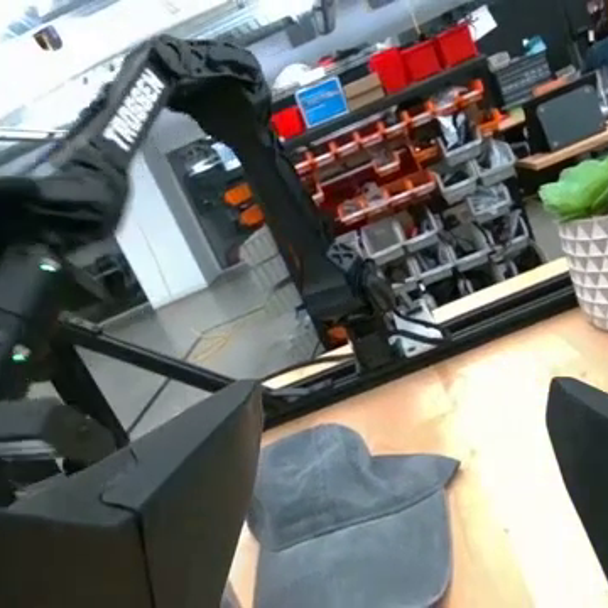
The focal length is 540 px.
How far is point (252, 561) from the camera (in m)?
0.45
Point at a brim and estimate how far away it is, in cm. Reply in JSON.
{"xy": [374, 564], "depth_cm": 34.7}
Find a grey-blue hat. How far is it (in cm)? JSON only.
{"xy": [348, 512], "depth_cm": 38.9}
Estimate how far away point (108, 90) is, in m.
0.42
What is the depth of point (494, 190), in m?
2.14
